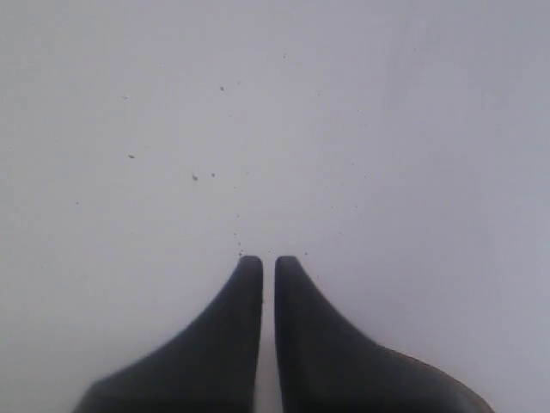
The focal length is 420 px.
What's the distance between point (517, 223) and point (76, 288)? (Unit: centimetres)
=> 68.1
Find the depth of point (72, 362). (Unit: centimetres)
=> 61.3
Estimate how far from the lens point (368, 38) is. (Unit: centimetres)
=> 67.1
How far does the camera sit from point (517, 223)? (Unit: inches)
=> 26.7
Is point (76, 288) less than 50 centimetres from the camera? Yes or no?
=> no
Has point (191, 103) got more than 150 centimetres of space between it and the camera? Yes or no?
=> no
